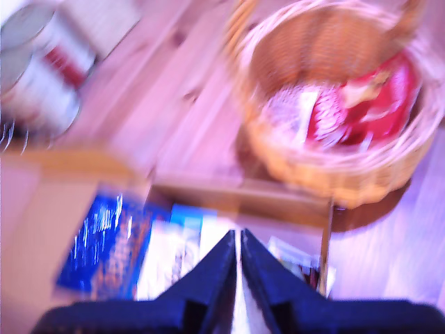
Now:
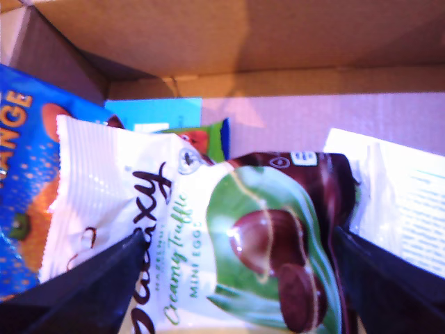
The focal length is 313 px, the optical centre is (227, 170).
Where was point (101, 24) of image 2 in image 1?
[173, 191]
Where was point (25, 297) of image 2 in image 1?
on the gripper
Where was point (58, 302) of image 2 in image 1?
on the gripper
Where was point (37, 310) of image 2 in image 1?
on the gripper
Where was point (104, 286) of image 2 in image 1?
on the gripper
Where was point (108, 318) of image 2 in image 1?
on the gripper
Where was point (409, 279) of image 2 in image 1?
on the gripper
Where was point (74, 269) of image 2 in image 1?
on the gripper
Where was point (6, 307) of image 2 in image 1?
on the gripper
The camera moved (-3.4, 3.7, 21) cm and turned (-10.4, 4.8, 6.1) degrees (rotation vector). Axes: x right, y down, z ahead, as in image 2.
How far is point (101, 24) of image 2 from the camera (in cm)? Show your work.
Match in image 1: (173, 191)
Lens distortion: small
Without the rotation = (173, 191) rotated by (10.4, -4.8, -6.1) degrees = (145, 141)
Disparity in y = 141 - 24 = 117 px
Pixels from centre = 141 - 170 = -29 px
Depth = (focal length · move down - pixels from centre · move ahead) / disparity = (313 · 3.7 - (-29) · 21) / 117 = (1158.1 - (-609)) / 117 = 1767.1 / 117 = 15.1 cm
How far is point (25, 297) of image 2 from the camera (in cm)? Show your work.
Match in image 1: it moves with the camera, so can't triangulate
Depth by eye ≈ 7.9 cm
